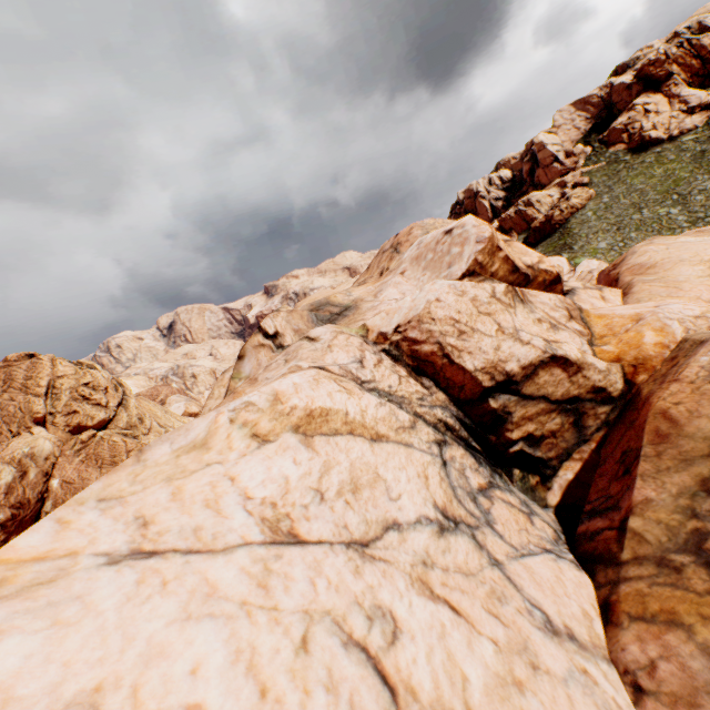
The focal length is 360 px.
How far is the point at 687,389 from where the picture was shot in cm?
1004

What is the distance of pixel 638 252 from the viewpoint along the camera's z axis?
21812 mm

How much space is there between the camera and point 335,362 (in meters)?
13.3

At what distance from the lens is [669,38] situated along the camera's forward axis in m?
59.3

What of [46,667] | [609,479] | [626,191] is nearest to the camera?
[46,667]

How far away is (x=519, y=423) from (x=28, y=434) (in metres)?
63.6

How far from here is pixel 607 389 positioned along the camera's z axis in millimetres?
12555

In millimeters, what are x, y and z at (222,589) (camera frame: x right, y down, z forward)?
(-1940, 3434, 5195)

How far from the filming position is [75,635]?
13.7ft

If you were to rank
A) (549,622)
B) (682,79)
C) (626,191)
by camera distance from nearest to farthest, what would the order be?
(549,622)
(626,191)
(682,79)

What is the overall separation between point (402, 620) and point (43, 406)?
6274cm

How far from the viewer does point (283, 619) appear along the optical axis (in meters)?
5.15

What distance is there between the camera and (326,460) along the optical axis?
9.05m

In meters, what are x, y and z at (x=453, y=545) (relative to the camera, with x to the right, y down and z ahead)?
(2.36, 4.56, 8.52)

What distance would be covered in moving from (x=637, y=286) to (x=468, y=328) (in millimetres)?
11952

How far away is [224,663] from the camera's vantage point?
430 cm

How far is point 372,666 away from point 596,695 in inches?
167

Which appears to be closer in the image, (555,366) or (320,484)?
(320,484)

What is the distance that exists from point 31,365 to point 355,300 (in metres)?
57.7

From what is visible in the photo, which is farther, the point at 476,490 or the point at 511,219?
the point at 511,219

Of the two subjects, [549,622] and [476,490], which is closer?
[549,622]

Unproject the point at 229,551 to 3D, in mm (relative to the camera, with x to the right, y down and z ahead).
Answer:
(-2099, 3283, 5918)

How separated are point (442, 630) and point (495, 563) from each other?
2.98m
